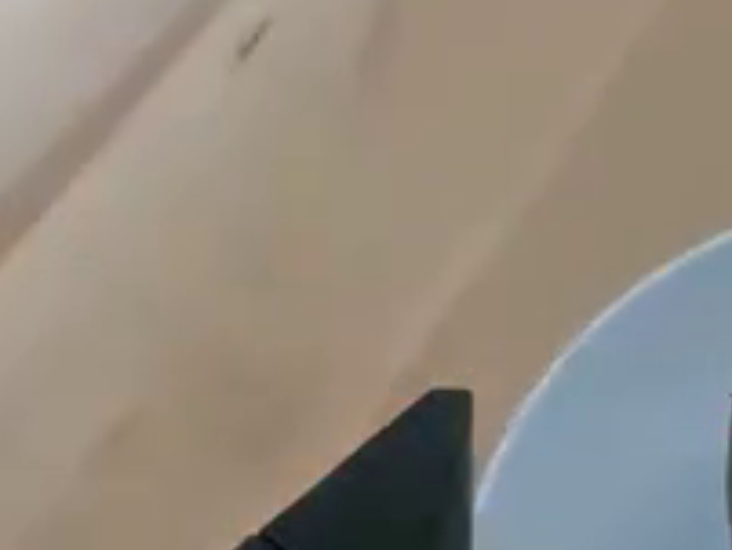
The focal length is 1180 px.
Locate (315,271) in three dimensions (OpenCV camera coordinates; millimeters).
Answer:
(-10, -1, 256)

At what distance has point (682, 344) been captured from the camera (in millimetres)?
219

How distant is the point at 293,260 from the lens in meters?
0.258

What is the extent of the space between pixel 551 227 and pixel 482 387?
3.9 cm

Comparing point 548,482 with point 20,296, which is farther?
point 20,296

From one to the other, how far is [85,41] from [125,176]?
39 millimetres

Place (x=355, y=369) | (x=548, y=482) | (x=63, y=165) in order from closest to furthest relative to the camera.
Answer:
(x=548, y=482) → (x=355, y=369) → (x=63, y=165)

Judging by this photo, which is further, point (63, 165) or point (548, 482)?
point (63, 165)

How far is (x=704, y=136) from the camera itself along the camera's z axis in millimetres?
258

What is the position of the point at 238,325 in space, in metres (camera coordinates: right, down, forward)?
(-0.026, 0.011, 0.254)

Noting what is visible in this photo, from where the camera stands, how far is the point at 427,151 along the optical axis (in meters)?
0.265

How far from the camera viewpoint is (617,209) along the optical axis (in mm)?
253

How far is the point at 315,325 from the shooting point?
25.2cm

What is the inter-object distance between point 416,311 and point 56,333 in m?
0.076

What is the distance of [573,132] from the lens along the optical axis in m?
0.262

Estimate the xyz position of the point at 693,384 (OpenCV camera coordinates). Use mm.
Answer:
(63, 21, 220)

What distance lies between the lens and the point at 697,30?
0.269 metres

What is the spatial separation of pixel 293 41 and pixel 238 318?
70 millimetres

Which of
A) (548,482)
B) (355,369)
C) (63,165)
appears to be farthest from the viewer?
(63,165)

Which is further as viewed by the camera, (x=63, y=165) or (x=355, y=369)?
(x=63, y=165)

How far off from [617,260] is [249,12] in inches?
4.20

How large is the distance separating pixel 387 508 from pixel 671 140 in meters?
0.196

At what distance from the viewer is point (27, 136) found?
0.278 metres
